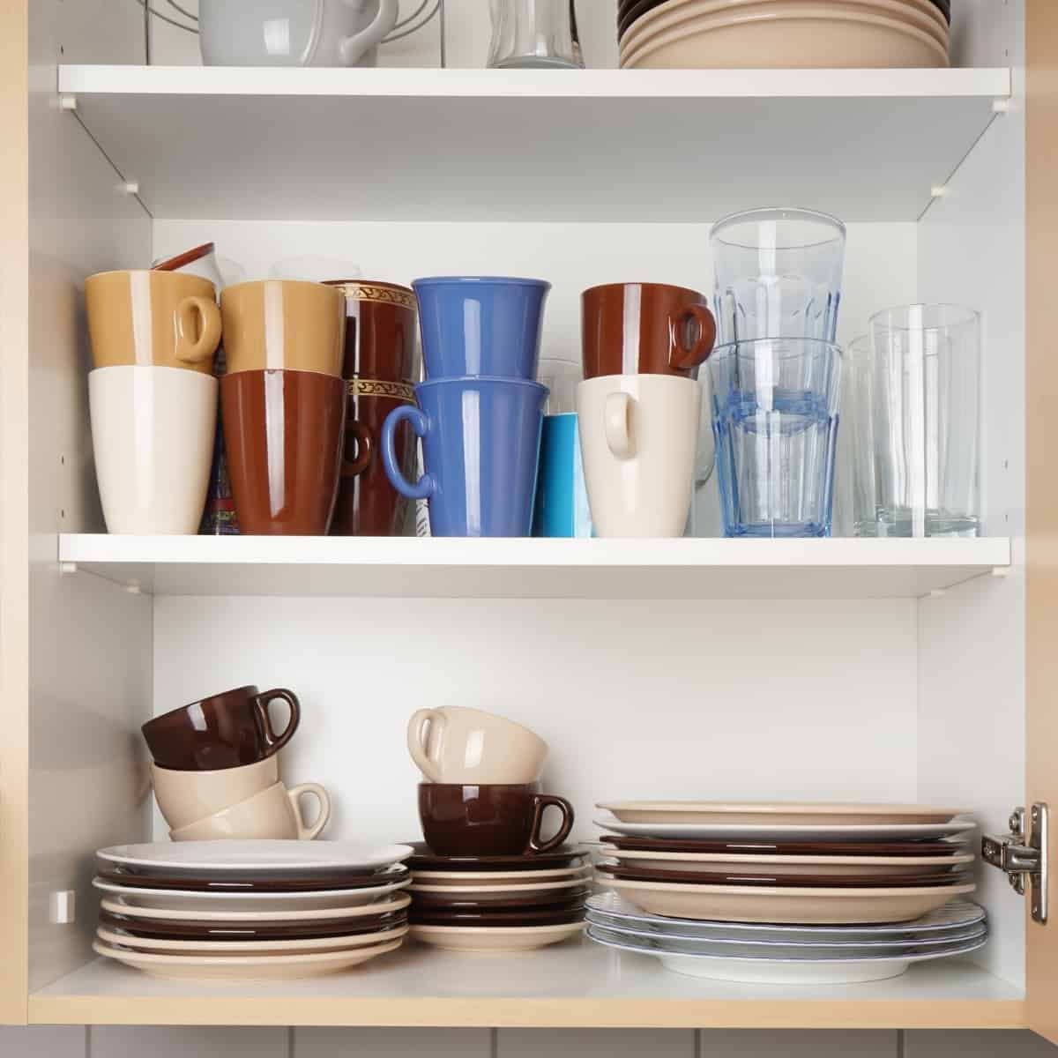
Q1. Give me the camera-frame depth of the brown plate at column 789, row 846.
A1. 4.2 ft.

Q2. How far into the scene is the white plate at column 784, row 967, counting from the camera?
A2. 4.2 ft.

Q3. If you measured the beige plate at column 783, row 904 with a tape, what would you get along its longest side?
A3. 0.7 ft.

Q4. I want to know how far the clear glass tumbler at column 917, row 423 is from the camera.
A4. 4.4 ft.

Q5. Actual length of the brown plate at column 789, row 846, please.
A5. 0.7 ft.

